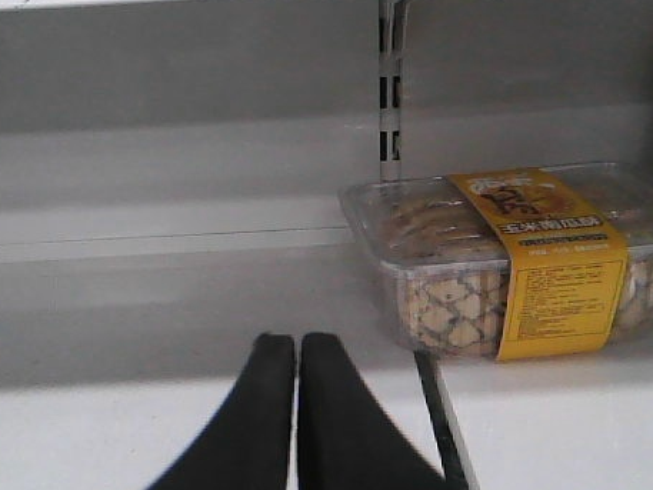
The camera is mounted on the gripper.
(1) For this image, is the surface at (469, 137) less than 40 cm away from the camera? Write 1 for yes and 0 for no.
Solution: 0
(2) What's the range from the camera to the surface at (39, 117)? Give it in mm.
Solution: 618 mm
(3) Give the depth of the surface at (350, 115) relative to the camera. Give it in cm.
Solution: 61.7 cm
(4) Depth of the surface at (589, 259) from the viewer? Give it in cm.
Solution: 43.8 cm
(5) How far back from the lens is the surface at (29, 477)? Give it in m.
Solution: 0.413 m
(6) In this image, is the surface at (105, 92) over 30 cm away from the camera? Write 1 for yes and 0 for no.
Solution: 1
